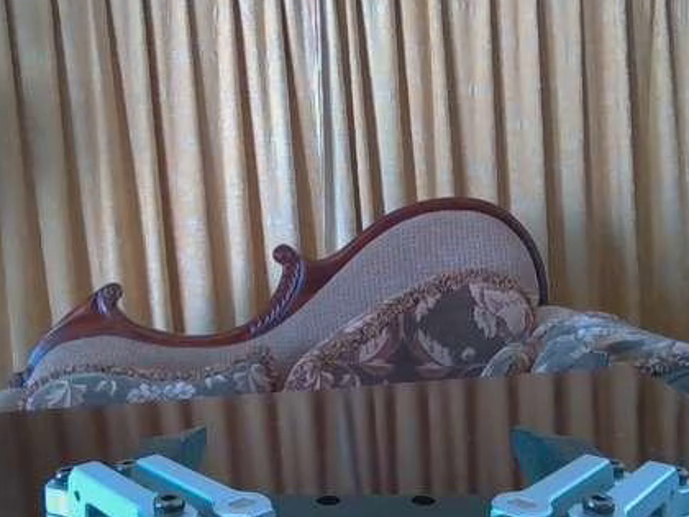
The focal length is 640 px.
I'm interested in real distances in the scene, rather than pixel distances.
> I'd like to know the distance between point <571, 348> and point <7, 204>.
About 2.20 m.
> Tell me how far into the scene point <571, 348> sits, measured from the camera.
About 1.28 m.
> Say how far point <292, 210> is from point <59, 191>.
About 0.93 m.
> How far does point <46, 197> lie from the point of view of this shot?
About 2.52 m.
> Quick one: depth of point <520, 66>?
About 2.58 m.
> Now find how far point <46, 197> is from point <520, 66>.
About 1.94 m.
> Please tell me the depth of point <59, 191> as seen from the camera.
About 2.52 m.
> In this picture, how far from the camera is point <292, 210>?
About 2.51 m.
